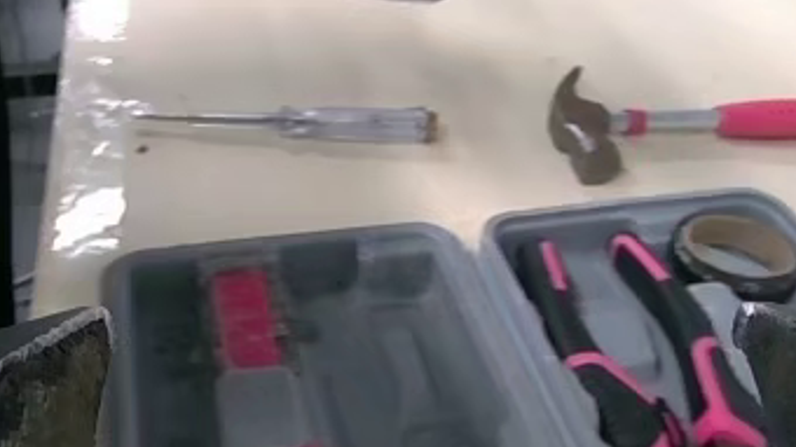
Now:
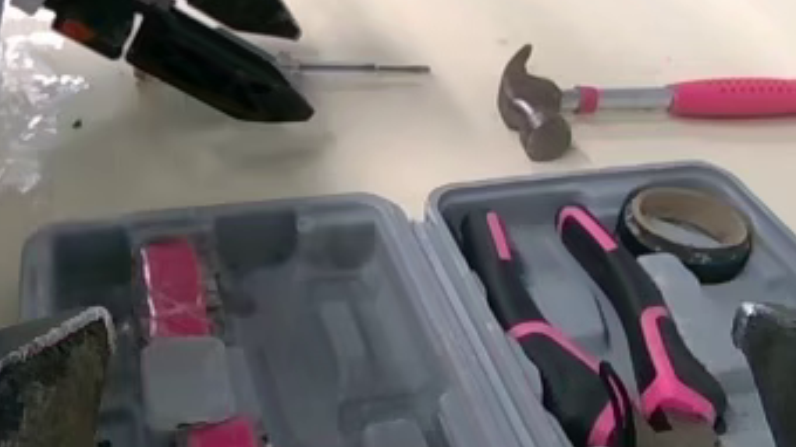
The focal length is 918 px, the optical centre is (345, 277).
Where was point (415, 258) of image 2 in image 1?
[473, 288]
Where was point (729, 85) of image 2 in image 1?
[778, 108]
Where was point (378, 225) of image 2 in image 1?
[435, 255]
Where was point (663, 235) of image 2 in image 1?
[713, 263]
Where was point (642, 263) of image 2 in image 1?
[693, 292]
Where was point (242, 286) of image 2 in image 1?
[306, 315]
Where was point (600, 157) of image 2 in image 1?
[650, 181]
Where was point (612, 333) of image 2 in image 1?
[664, 363]
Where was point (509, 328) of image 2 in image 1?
[565, 359]
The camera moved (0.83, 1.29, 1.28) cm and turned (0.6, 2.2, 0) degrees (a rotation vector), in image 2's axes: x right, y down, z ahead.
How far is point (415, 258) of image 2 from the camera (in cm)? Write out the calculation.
Match in image 1: (473, 288)
Lens distortion: small
With the camera's turn undone = (473, 288) rotated by (-0.6, -2.2, 0) degrees = (437, 298)
Shift in y = 298 − 258 = 40 px
Pixels from centre = 298 − 277 = 21 px
Depth = (focal length × move down − pixels from centre × move ahead) / shift = (918 × 1.29 − 21 × 1.28) / 40 = (1184.22 − 26.88) / 40 = 1157.34 / 40 = 28.9 cm
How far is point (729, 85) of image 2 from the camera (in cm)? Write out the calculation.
Match in image 1: (778, 108)
Lens distortion: small
With the camera's turn undone = (778, 108) rotated by (-0.6, -2.2, 0) degrees = (735, 121)
Shift in y = 121 − 85 = 36 px
Pixels from centre = 121 − 277 = -156 px
Depth = (focal length × move down − pixels from centre × move ahead) / shift = (918 × 1.29 − (-156) × 1.28) / 36 = (1184.22 − (-199.68)) / 36 = 1383.9 / 36 = 38.4 cm
